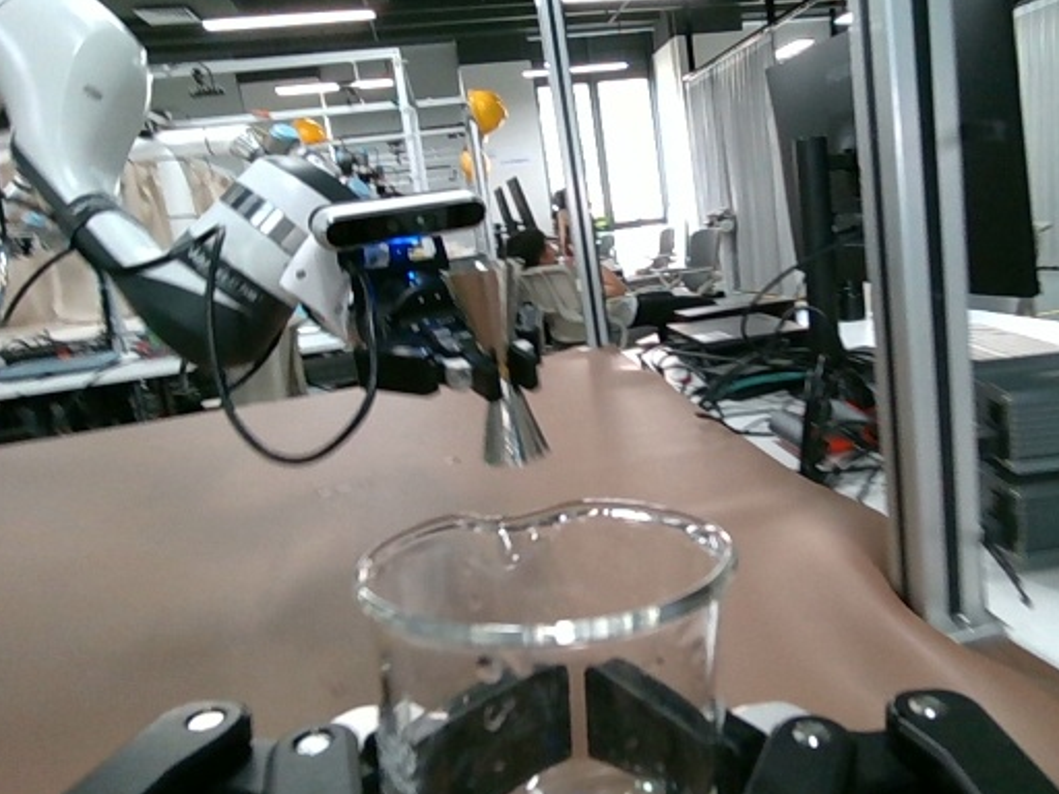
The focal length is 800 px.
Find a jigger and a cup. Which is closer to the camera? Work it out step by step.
Jigger: pixel (489, 313), depth ≈ 45.1 cm
Cup: pixel (553, 716), depth ≈ 9.5 cm
Depths: 9.5 < 45.1
Answer: cup
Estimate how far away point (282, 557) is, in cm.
71.0
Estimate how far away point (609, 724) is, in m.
0.096
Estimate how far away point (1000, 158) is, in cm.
77.2
